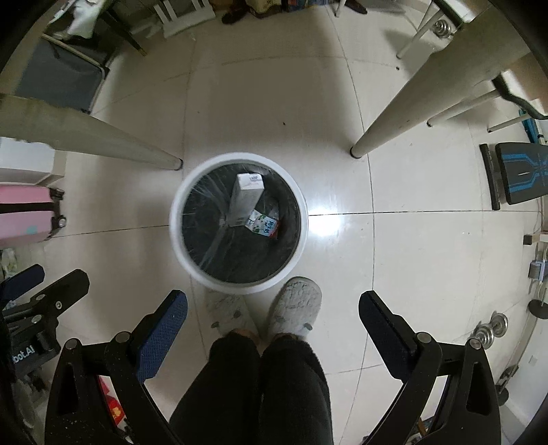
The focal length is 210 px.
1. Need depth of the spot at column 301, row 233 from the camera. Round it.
0.34 m.
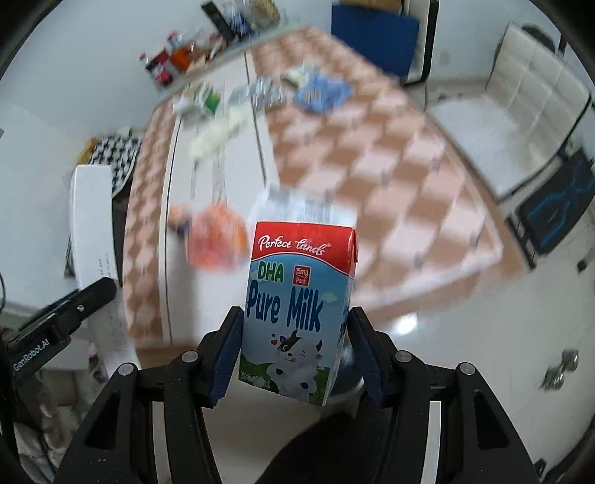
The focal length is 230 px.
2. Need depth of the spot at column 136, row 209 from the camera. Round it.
0.46 m.
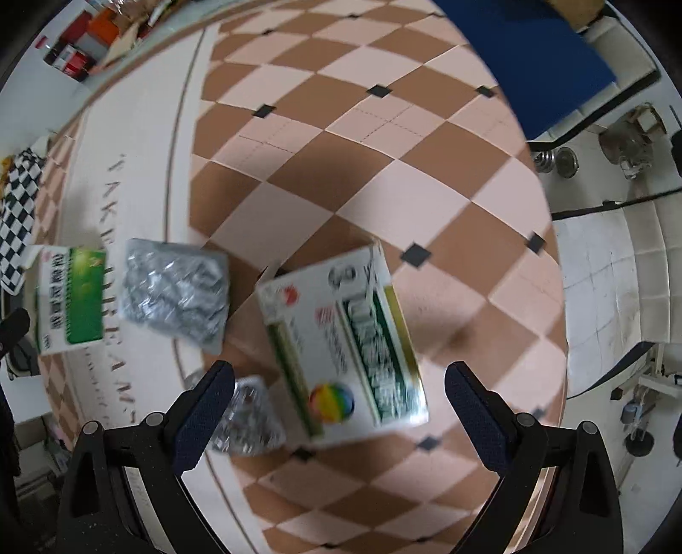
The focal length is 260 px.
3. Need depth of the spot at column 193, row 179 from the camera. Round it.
0.16 m.
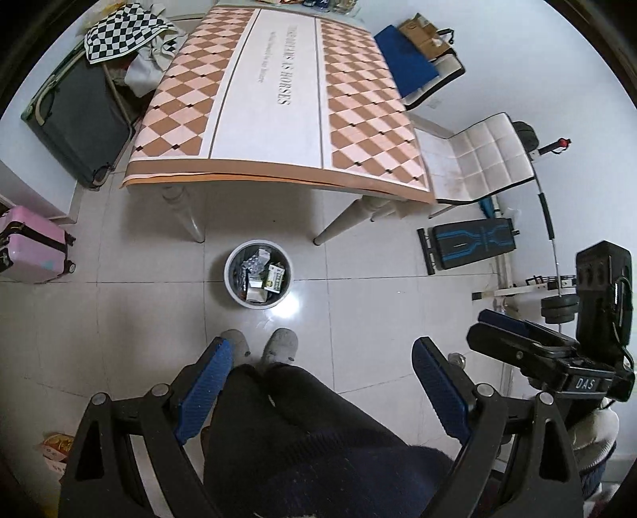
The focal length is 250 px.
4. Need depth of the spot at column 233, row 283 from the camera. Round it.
0.89 m.
